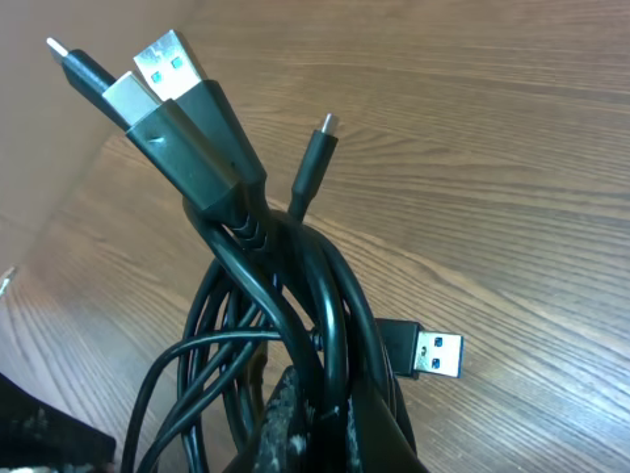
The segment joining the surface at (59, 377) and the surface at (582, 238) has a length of 66 cm.
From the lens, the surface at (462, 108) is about 45 cm away.
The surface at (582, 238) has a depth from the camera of 34 cm.
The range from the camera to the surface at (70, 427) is 15 cm.
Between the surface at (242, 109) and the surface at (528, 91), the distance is 40 cm.
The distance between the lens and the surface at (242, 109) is 65 cm.
